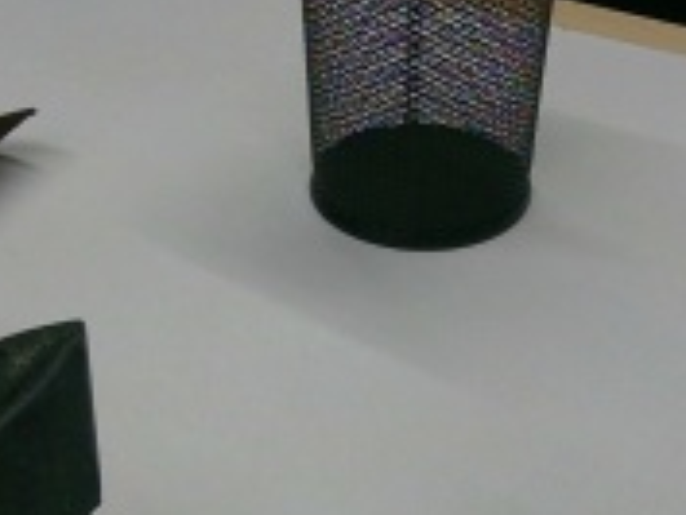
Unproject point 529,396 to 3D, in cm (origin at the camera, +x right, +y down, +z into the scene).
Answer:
(5.2, 3.9, 23.4)

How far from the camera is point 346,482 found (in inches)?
8.31

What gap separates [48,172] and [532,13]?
19.7 cm

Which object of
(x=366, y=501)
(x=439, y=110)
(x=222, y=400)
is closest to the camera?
(x=366, y=501)

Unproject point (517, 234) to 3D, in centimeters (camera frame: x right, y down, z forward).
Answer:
(6.2, -0.8, 29.9)

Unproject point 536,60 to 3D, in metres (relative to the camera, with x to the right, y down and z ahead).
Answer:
(0.062, -0.062, 0.270)

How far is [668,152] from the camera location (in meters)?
0.343

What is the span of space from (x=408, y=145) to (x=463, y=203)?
0.098ft

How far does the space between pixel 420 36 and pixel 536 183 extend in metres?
0.101

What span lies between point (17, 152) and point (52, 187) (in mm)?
35

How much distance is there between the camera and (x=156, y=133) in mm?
364

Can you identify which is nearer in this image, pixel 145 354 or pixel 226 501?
pixel 226 501

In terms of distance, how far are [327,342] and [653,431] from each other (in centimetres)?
9.6

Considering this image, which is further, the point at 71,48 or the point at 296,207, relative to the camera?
the point at 71,48

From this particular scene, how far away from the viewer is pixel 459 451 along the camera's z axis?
0.218 m

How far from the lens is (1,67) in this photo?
421mm

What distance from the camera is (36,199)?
1.062 ft

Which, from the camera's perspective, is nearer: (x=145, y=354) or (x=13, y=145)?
(x=145, y=354)

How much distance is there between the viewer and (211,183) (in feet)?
1.085

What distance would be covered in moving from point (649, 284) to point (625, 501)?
9.2cm

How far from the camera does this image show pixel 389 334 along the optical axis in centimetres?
25.7

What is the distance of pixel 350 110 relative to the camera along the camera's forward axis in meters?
0.271

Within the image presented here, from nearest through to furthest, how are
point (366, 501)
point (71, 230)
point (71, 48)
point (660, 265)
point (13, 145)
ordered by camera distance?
point (366, 501) → point (660, 265) → point (71, 230) → point (13, 145) → point (71, 48)
